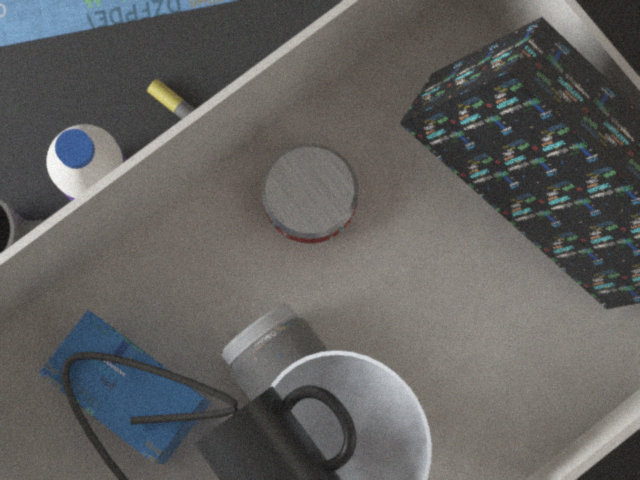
The bowl seen at 372,411 is at a depth of one hundred nine centimetres.
Depth-wise, the battery seen at 170,99 exceeds the box seen at 544,152 by eighteen centimetres.
Seen from the camera, the point at 546,355 lies at a depth of one hundred nineteen centimetres.
The segment joining the bowl seen at 372,411 and the battery seen at 170,99 has a length of thirty-four centimetres.
